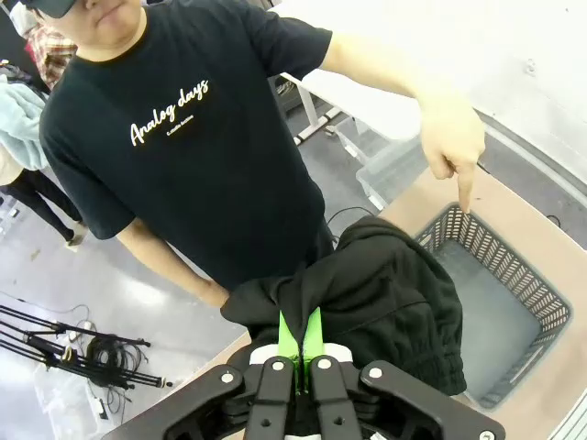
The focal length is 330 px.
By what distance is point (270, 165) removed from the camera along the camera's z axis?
2.027 feet

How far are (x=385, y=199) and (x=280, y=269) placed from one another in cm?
98.8

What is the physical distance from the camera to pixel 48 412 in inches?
61.76

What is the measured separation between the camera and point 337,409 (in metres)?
0.076

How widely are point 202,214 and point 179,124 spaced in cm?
18.1

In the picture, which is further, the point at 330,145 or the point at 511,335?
the point at 330,145

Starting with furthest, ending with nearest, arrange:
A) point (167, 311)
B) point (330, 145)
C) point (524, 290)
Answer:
point (330, 145), point (167, 311), point (524, 290)

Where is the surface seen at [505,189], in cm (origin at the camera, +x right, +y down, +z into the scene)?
(47.9, -7.4, 63.8)

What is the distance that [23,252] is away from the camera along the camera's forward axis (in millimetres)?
2787

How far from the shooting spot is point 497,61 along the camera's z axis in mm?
1355

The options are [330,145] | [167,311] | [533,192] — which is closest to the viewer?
[533,192]

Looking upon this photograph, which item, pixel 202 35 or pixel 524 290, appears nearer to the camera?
pixel 202 35

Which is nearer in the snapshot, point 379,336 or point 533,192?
point 379,336

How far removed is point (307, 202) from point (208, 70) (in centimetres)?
38.8

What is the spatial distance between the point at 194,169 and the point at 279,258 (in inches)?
13.19

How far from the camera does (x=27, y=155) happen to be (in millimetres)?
1286

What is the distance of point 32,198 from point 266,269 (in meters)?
2.403

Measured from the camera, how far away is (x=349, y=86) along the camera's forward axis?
96.9 centimetres

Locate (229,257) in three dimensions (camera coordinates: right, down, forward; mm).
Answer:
(-136, 76, 708)

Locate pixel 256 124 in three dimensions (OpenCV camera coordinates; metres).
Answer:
(-0.063, -0.170, 0.559)

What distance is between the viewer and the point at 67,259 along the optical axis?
94.50 inches

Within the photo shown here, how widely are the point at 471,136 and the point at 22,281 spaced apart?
148.12 inches

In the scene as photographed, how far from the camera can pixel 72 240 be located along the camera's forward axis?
2503 millimetres
